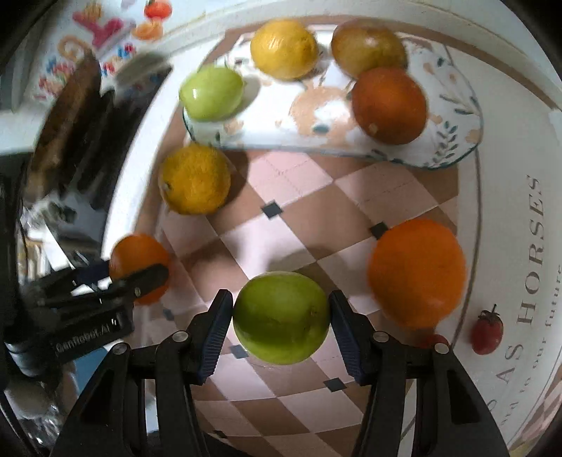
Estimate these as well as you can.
[request] If I'm looking through this camera, how far away is the patterned plate @ 327,109? Reply in plain English.
[reply] Estimated at 6 inches.
[request] Between the large orange @ 416,272 and the checkered cloth @ 299,218, which is at greater depth? Reply in plain English.
[reply] The checkered cloth is further.
[request] Tell me the distance from the viewpoint to the dark orange @ 388,105. Reply in plain English.
[reply] That's 4 inches.
[request] Quick one: depth of the green apple @ 211,92? Reply in plain English.
[reply] The green apple @ 211,92 sits about 6 inches away.
[request] Determine whether the spot at 402,255 is positioned at a distance of less than 2 inches from the camera. True or false?
[reply] False
